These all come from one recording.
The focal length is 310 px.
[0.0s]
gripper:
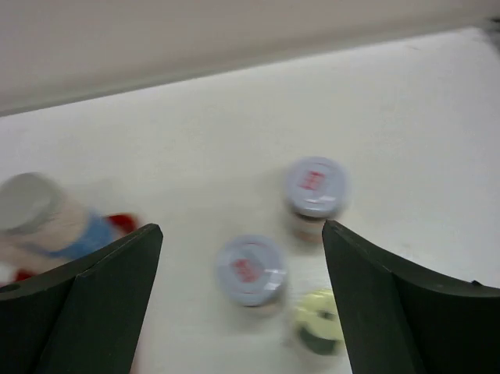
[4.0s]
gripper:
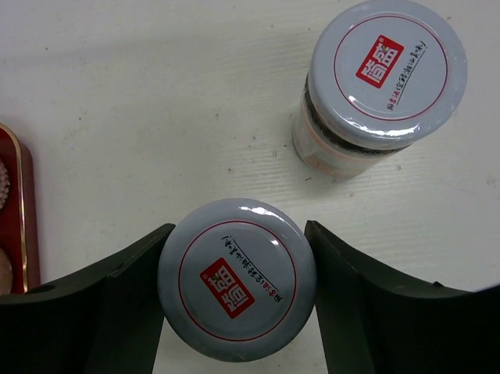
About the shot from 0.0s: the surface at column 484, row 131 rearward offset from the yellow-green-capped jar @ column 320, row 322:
17.5 centimetres
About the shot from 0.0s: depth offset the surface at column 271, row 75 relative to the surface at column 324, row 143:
8.0 centimetres
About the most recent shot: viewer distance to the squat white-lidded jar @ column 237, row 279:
11.2 centimetres
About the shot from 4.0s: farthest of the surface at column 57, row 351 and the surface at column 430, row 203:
The surface at column 430, row 203
